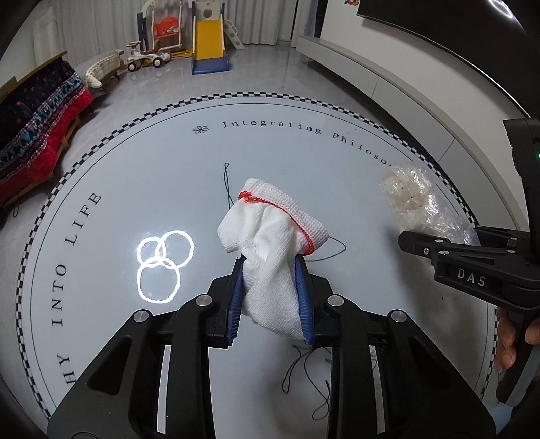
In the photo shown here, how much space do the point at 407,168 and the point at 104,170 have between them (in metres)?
0.380

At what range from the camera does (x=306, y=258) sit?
200 mm

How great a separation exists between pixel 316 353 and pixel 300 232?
0.117 metres

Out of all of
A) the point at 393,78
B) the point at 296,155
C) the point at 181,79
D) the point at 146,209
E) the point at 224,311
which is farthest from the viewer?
the point at 181,79

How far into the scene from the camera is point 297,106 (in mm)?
372

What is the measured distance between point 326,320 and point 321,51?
2073mm

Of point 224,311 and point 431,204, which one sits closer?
point 224,311

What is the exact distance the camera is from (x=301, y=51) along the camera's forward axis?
1.727m

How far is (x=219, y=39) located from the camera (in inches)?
64.96

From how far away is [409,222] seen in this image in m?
0.143

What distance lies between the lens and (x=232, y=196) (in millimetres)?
232

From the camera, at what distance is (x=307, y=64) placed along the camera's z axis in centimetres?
202.0

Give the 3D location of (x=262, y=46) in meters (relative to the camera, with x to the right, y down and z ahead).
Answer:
(-0.139, -2.634, 2.477)

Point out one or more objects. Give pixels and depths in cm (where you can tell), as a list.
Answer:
- round table (135, 176): 23.4 cm
- red patterned sofa (37, 115)
- long black thread (227, 185)
- bag (415, 199): 14.3 cm
- white knitted glove (273, 243): 10.4 cm

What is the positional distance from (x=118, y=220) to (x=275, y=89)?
1.570 metres

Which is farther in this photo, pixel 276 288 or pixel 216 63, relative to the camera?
pixel 216 63

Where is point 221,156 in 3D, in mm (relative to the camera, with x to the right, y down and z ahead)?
(-67, -79, 268)

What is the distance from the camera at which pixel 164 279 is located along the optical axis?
0.171 m
